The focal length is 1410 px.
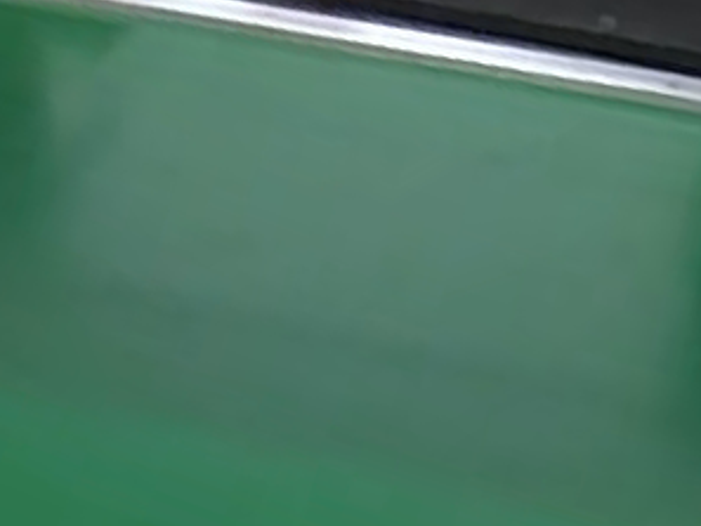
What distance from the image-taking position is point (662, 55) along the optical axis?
639mm

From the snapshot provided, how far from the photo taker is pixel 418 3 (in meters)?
0.668

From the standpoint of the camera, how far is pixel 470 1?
664mm

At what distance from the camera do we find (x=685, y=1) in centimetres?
65.7
